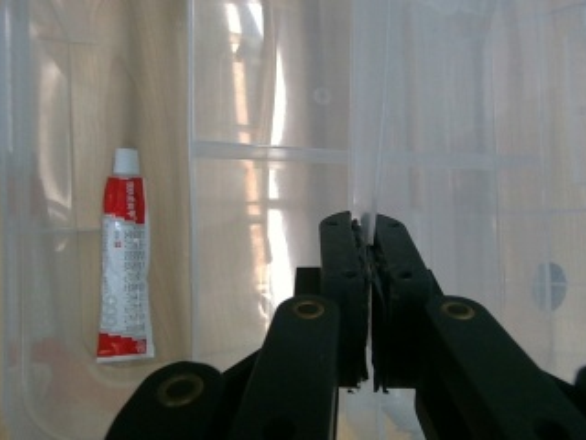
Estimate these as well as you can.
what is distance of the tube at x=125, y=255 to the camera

25.6 centimetres

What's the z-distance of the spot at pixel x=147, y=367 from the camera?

27.5 centimetres

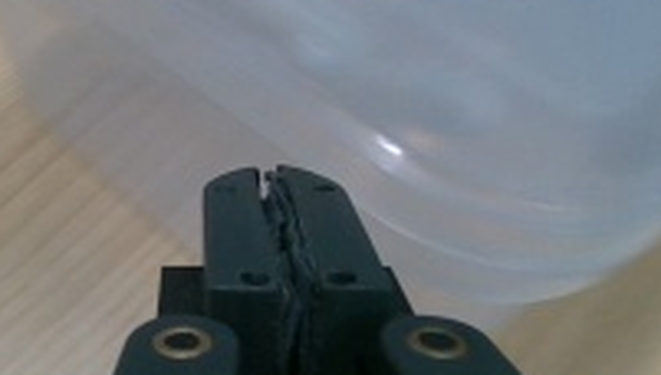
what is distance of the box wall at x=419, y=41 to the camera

27.4 centimetres

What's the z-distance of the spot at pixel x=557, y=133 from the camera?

26.2 centimetres

